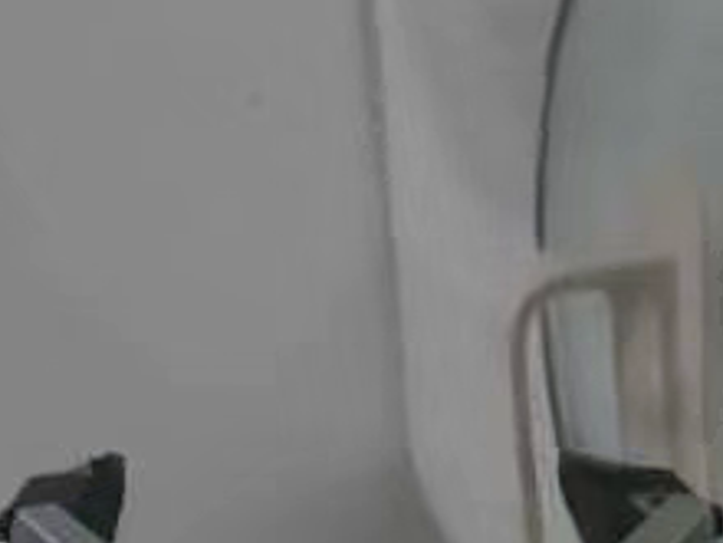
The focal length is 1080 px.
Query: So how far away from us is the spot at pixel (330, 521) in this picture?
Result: Close to 66.9 cm.
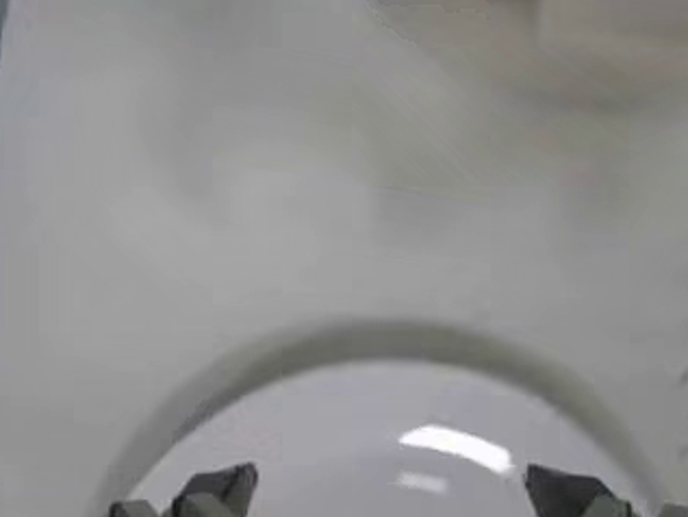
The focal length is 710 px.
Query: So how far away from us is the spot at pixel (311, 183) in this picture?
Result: Close to 36.9 cm.
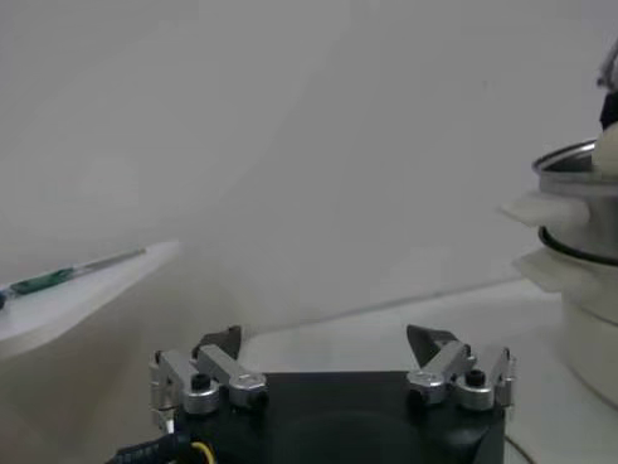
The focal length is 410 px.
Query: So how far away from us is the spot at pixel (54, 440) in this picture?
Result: Close to 83.6 cm.
